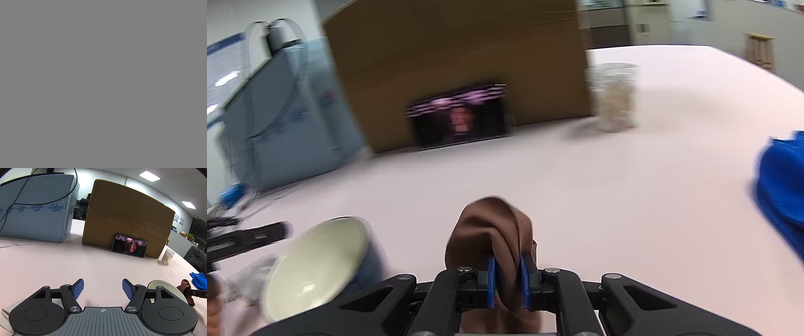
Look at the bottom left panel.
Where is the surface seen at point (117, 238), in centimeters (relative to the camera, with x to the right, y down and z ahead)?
(6.0, -8.4, 42.9)

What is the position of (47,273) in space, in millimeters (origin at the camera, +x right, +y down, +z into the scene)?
(-149, 45, 218)

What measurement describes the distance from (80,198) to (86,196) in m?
0.259

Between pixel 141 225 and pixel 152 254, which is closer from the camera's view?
pixel 141 225

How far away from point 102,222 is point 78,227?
0.374 metres

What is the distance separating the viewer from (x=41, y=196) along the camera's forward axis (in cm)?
27.7

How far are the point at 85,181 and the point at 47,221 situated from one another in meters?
4.051

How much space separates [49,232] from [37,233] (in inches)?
2.60

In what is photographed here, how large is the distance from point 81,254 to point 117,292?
201 mm

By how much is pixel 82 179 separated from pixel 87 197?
2.883 feet

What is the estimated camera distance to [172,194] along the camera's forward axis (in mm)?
2763

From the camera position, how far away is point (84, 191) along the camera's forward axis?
10.675ft

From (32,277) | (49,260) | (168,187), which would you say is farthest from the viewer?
(168,187)

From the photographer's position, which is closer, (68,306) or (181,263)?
(68,306)

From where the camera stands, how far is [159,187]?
2796 mm

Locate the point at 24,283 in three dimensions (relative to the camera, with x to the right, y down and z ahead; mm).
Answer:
(-187, 62, 157)

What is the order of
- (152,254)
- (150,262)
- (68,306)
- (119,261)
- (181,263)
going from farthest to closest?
(181,263) → (152,254) → (150,262) → (119,261) → (68,306)

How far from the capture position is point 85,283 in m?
0.233

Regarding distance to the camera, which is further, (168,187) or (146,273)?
(168,187)

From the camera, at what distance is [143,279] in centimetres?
30.3

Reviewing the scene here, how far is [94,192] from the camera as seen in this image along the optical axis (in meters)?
0.338

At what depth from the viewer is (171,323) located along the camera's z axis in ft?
0.127

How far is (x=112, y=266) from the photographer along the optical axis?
1.098 ft
